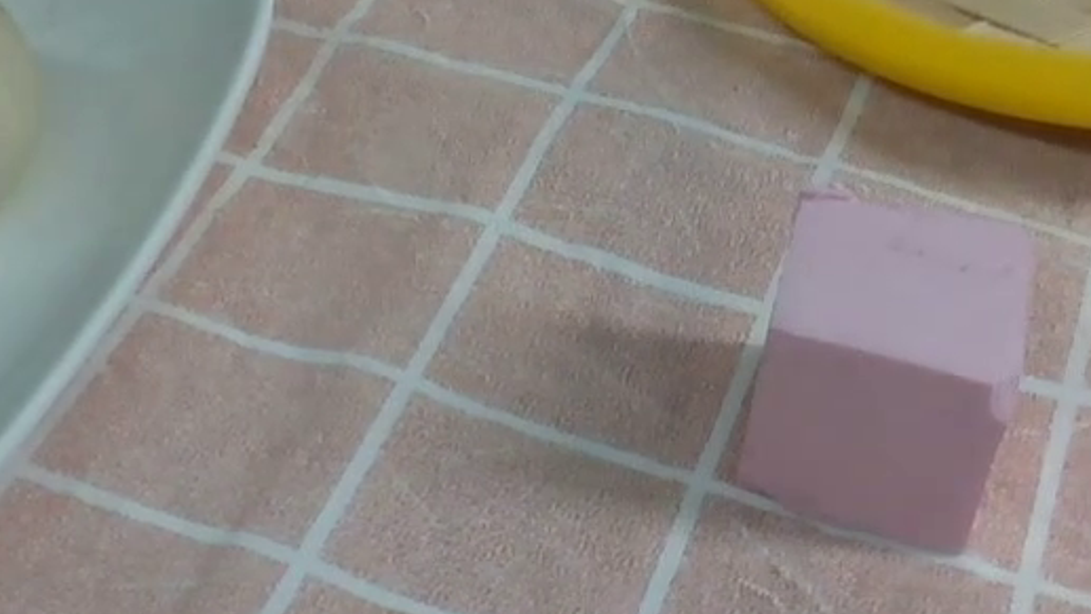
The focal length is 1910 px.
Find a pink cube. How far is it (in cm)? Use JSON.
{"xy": [885, 391], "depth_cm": 26.8}
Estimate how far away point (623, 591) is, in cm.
27.5
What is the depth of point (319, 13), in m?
0.38
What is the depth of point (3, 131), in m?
0.31
